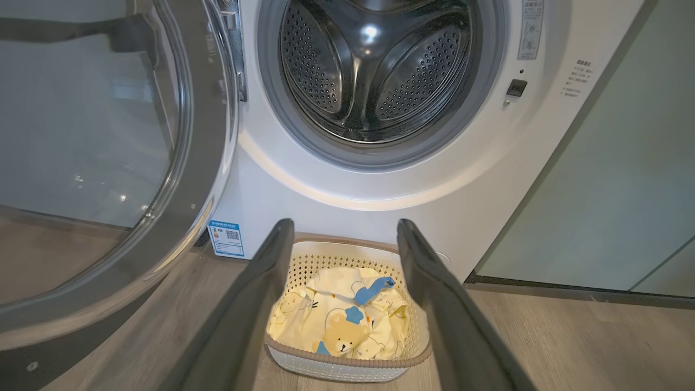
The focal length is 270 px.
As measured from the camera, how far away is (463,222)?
50.4cm

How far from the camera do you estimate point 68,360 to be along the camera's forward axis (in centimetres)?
22.7

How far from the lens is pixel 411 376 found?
492mm

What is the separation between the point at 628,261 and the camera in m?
0.555

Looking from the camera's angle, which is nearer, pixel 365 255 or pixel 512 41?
pixel 512 41

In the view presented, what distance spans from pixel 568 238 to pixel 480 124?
326 millimetres

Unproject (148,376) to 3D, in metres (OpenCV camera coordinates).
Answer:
(-0.346, 0.329, 0.453)

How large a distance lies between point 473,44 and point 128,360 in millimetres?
761

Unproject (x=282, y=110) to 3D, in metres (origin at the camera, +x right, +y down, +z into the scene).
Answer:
(-0.096, -0.121, 0.411)

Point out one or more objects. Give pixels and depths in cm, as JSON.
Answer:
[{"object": "drum", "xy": [325, 70], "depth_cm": 38.2}]

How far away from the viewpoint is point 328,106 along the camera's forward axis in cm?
41.5

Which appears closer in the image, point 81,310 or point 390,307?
point 81,310

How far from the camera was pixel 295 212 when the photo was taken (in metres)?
0.522

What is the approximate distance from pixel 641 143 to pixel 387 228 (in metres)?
0.425

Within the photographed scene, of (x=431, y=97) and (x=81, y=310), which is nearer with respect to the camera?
(x=81, y=310)

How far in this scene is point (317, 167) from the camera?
1.553ft

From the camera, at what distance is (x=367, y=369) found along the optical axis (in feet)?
1.262

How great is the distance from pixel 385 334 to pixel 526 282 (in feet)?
1.330
